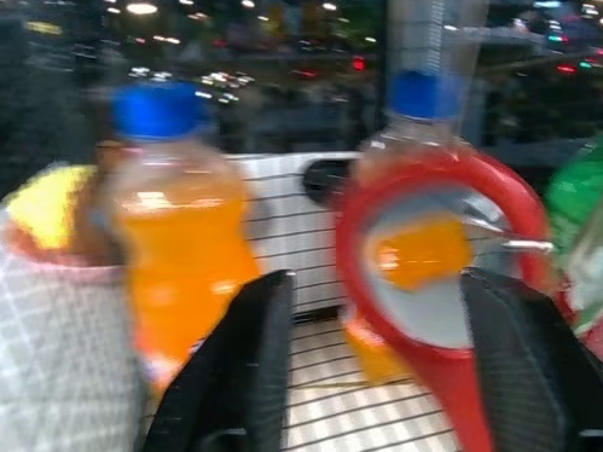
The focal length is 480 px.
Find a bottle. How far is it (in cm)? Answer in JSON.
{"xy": [181, 198], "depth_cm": 18.6}
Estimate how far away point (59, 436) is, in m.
0.223
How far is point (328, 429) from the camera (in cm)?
25.3
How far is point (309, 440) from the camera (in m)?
0.247
